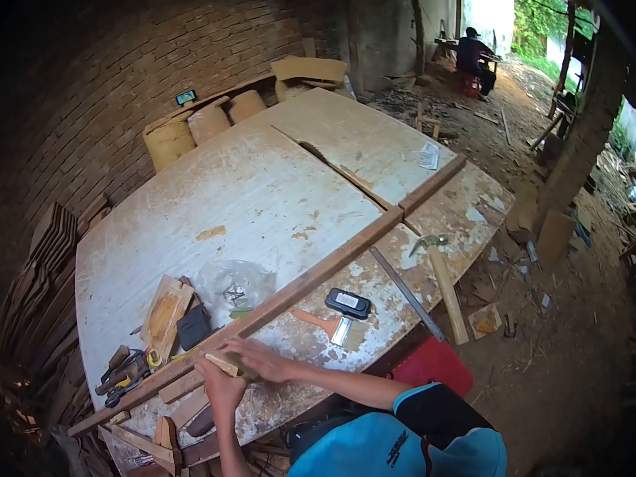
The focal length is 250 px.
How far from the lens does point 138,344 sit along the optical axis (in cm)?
57.1

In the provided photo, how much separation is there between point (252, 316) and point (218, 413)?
27.0cm

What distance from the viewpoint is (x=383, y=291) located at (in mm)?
592

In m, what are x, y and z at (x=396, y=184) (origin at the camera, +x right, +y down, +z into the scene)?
(0.267, -0.181, 0.782)

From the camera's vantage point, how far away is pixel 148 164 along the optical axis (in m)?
1.786

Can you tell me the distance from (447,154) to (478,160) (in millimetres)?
1718

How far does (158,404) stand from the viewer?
472 mm

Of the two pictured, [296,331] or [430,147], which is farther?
[430,147]

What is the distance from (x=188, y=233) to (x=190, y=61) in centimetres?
175.8

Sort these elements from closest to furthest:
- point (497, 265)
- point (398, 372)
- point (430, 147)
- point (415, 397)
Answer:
point (415, 397)
point (398, 372)
point (430, 147)
point (497, 265)

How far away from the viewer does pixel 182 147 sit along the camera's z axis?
165.0cm

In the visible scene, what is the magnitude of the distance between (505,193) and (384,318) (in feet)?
2.241

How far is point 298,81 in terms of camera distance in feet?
6.104

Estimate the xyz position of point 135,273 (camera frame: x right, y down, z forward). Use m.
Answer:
(-0.704, 0.132, 0.742)

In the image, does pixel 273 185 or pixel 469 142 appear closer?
pixel 273 185

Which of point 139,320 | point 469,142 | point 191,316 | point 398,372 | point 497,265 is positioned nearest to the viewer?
point 191,316

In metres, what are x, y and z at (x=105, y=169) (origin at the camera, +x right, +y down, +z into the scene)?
(-1.865, -0.640, 1.478)

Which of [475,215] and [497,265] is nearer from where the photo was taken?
[475,215]

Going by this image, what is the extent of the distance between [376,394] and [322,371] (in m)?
0.112

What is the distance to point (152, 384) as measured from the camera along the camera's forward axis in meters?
0.474

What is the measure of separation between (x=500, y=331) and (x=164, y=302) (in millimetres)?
1780

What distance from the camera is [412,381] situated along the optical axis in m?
0.711

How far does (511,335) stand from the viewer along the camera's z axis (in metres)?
1.144
